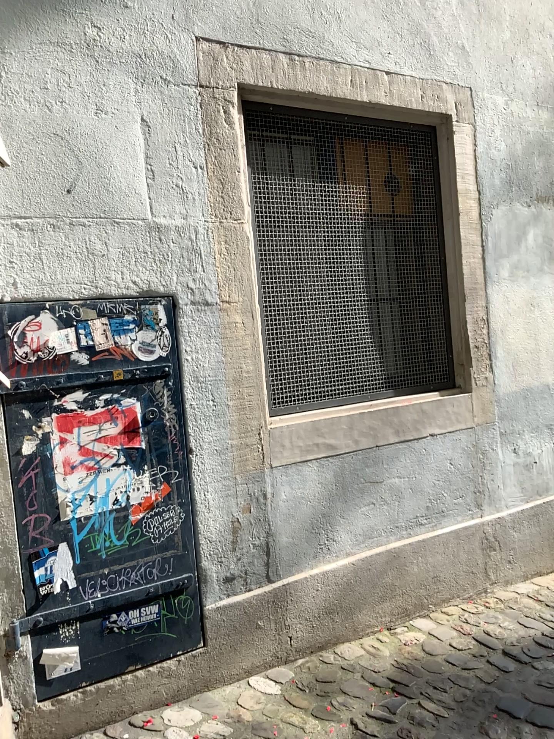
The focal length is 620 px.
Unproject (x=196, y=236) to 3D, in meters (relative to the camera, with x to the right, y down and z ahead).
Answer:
(-0.30, -0.47, 2.23)

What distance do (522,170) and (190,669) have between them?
2754 mm

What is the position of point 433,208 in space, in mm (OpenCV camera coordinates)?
(748, -771, 2979)

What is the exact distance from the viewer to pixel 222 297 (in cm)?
227

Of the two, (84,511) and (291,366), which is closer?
(84,511)

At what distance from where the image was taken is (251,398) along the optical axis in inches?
91.9

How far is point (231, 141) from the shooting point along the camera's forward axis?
230 cm

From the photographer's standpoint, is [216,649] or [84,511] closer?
[84,511]

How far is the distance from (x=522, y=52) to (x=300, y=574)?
2786mm

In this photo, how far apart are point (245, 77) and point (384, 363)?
1.31m

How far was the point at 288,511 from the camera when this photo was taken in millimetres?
2408

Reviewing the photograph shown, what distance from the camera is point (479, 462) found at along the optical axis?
2943 mm

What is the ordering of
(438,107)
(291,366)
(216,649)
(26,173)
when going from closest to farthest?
(26,173) < (216,649) < (291,366) < (438,107)

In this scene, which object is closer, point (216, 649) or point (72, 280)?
point (72, 280)

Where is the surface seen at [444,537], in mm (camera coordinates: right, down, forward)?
(758, 773, 2811)

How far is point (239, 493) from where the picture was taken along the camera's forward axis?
2.30m

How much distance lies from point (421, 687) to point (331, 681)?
1.03 ft

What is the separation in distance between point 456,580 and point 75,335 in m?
2.02

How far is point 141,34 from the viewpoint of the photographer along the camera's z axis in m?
2.12

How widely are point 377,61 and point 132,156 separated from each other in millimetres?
1233

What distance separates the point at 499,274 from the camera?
3.07 m

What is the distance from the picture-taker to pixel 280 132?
2514mm

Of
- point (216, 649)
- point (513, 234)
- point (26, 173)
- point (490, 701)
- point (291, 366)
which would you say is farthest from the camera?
point (513, 234)
